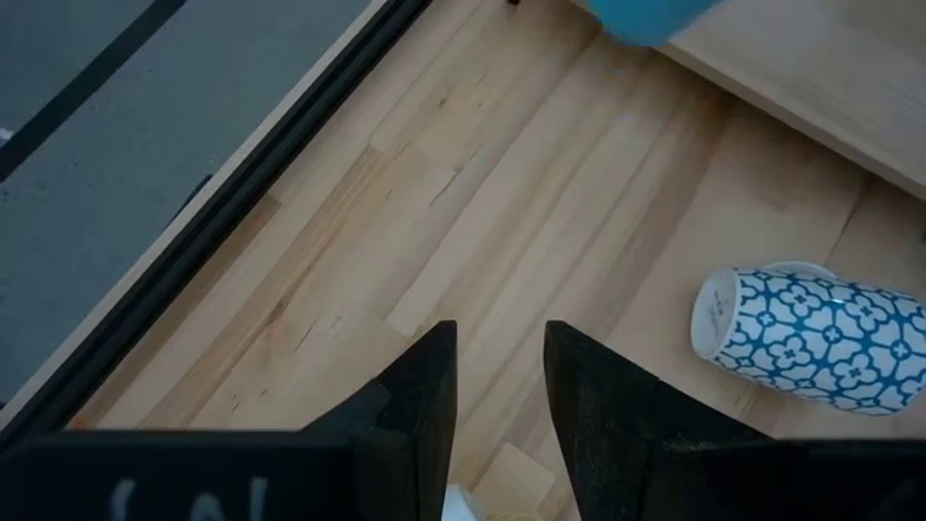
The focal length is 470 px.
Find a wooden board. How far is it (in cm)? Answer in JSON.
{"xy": [536, 178], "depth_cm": 37.0}
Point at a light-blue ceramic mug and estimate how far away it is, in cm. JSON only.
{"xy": [821, 335], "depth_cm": 27.1}
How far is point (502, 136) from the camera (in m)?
0.38
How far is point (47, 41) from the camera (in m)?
1.31
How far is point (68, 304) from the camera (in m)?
1.15
